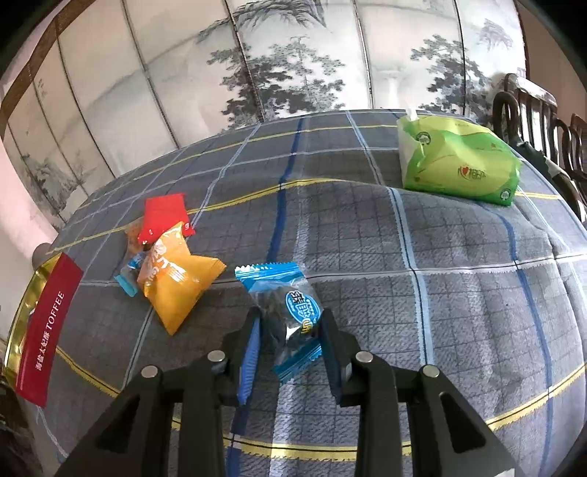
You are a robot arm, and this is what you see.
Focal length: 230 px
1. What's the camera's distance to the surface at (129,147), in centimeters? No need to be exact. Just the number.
90
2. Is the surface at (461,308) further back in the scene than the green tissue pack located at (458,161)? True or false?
False.
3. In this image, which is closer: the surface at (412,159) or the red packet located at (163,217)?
surface at (412,159)
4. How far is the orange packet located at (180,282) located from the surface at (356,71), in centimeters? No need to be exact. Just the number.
100
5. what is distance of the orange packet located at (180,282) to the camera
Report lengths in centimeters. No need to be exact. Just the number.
14
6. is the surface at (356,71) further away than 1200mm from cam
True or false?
False.
